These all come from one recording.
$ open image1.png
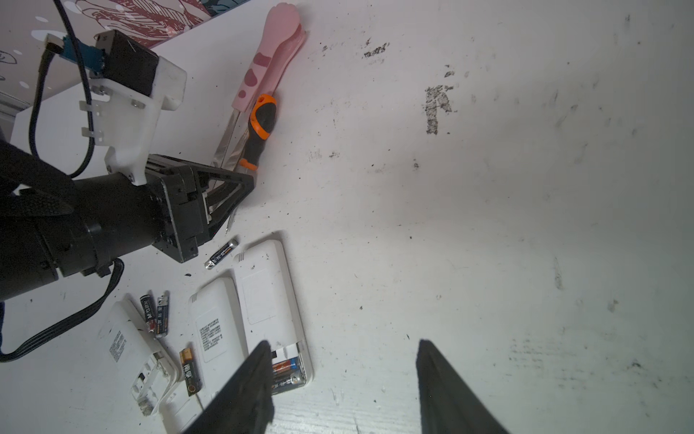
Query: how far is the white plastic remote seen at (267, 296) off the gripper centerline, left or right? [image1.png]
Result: left: 2.8 in
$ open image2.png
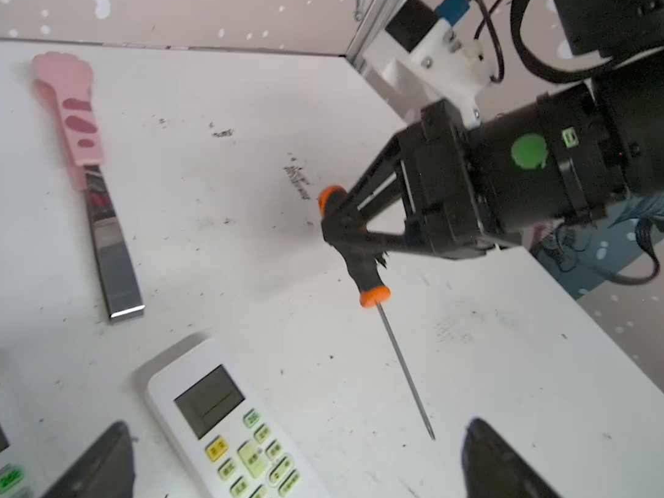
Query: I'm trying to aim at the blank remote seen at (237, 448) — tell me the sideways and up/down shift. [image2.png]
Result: left: 1.2 in, then down: 5.2 in
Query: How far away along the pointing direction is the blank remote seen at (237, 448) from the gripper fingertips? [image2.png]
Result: approx. 3.5 in
